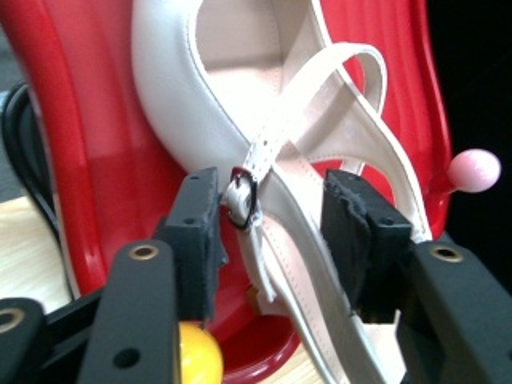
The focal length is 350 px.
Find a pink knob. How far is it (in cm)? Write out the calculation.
Location: (474, 170)
Opposite edges: (475, 149), (475, 192)
Size in the image = 192 − 149 = 43 px
Actual size ≈ 3.1 cm
Depth = focal length × actual size / size in the image = 350 × 3.1 / 43 = 25.2 cm
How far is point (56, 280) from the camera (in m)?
0.43
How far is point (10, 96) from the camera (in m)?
0.28
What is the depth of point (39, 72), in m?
0.12
